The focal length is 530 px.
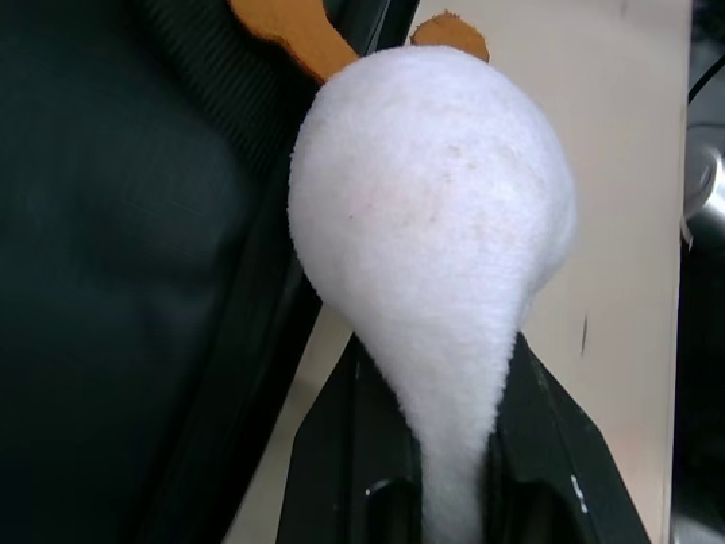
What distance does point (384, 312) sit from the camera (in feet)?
0.21

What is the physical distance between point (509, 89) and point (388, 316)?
0.04 meters

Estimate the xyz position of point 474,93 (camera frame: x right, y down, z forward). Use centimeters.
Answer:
(1.5, -2.5, 7.2)

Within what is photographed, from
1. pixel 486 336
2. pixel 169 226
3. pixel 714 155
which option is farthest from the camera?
pixel 714 155

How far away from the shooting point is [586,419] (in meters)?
0.06

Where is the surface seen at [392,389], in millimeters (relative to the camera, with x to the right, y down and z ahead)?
(4, 14, 64)

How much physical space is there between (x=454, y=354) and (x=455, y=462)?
0.51 inches

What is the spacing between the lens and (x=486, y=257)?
0.199 feet

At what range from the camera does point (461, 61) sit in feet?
0.26

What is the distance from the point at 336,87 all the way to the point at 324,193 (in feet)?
0.06

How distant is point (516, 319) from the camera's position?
6.4 cm

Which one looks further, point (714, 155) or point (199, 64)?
point (714, 155)

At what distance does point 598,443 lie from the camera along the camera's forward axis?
0.199 ft

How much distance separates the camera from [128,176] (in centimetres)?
9.3

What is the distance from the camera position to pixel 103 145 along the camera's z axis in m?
0.09

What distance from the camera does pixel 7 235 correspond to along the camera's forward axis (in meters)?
0.09

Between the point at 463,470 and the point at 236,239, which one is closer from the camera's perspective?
the point at 463,470

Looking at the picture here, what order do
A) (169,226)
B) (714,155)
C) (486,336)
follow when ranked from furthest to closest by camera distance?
(714,155) → (169,226) → (486,336)

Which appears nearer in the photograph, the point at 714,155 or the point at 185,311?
the point at 185,311

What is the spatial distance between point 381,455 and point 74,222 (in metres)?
0.07

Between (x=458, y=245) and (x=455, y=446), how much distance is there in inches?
0.91

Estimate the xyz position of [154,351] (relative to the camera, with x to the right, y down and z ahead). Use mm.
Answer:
(-37, 14, 95)
